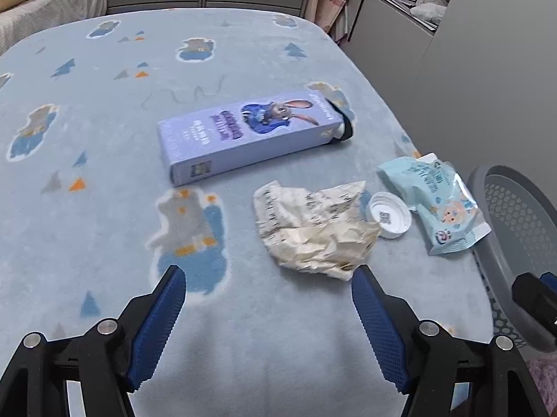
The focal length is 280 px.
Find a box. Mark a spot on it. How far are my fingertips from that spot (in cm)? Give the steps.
Where the fingertips would meet: pixel (268, 279), depth ≈ 13.1 cm
Box: pixel (249, 134), depth ≈ 20.5 cm
Forward = object depth − fingertip depth = 20.5 − 13.1 = 7.4 cm
Right of the fingertips ≈ -1.4 cm
Down from the fingertips ≈ -8.8 cm
Total distance = √(forward² + right² + down²) = √(7.4² + (-1.4)² + (-8.8)²) = 11.6 cm
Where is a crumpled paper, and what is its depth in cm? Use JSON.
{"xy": [315, 230], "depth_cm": 16.0}
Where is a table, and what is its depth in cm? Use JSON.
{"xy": [39, 259], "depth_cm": 14.9}
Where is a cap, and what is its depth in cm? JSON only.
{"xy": [389, 216], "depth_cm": 22.3}
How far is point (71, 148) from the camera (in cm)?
20.9
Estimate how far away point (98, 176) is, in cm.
19.8
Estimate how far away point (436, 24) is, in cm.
66.7
